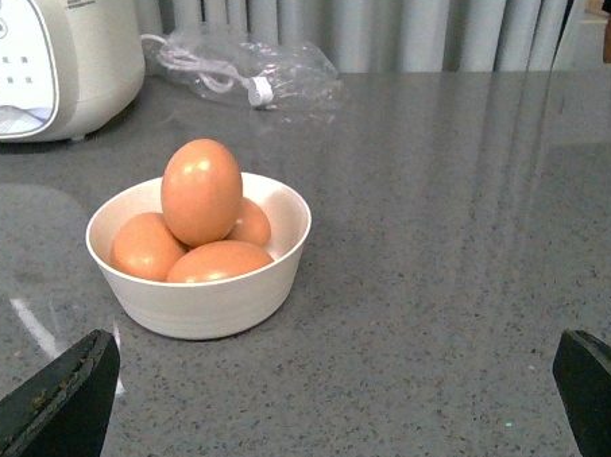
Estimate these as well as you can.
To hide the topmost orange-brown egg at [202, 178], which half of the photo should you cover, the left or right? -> left
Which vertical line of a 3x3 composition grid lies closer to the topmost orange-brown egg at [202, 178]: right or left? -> left
